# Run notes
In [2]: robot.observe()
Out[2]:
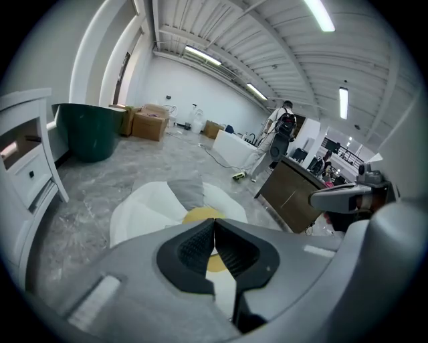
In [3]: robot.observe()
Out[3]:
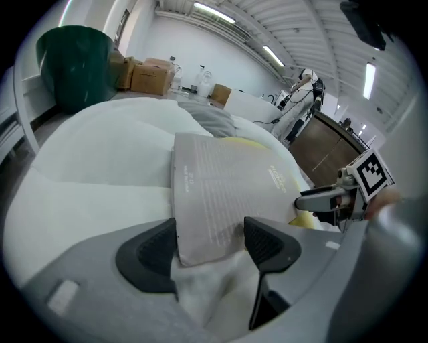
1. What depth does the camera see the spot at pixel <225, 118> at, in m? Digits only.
0.44
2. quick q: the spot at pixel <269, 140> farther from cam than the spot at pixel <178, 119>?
Yes
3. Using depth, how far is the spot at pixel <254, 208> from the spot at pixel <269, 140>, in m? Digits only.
0.40
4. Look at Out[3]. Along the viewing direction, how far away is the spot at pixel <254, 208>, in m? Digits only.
0.11
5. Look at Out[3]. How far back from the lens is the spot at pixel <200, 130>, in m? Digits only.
0.29
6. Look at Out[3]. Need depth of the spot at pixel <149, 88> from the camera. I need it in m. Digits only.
1.14
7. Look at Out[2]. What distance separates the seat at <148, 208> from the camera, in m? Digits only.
0.48
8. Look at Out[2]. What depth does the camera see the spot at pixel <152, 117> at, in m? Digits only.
1.54
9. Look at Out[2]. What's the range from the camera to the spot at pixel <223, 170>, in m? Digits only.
1.75
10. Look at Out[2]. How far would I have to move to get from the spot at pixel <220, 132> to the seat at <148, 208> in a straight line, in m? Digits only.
2.52
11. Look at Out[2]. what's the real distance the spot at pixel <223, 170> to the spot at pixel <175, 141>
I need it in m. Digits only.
1.25
